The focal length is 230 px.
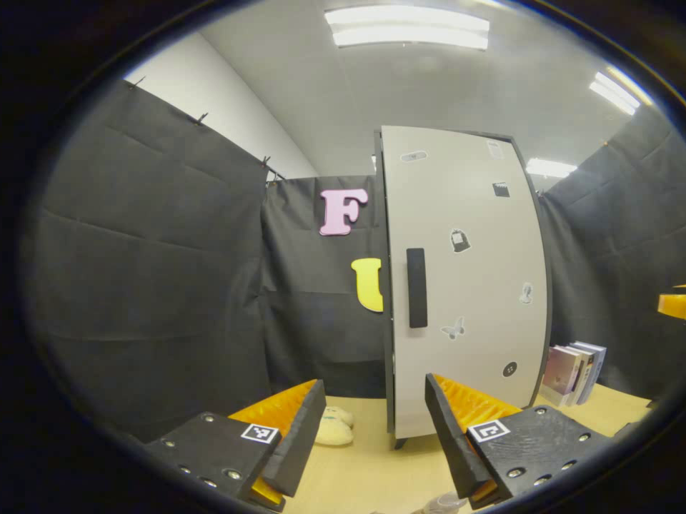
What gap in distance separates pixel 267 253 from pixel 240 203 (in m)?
0.348

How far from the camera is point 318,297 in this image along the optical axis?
1.110 m

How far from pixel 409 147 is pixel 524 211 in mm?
320

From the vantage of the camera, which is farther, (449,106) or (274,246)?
(449,106)

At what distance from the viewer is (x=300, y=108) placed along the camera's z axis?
1955 millimetres

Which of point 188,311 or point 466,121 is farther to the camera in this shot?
point 466,121

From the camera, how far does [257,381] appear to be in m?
0.930

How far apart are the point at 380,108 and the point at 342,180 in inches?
52.49

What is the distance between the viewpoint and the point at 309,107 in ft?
6.330

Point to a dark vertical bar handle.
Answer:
(416,288)

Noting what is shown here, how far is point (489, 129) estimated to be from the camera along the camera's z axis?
171.4 centimetres

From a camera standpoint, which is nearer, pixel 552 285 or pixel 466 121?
pixel 552 285

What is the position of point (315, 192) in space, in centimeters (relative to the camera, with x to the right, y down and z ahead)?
(-17.9, -45.9, 137.9)

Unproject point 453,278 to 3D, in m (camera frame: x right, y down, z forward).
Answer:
(0.206, 0.045, 0.391)

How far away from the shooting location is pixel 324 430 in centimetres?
45.1

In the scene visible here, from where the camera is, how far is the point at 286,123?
2.183 m

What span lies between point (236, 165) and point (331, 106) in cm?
154.0

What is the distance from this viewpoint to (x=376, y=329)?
1.059 meters
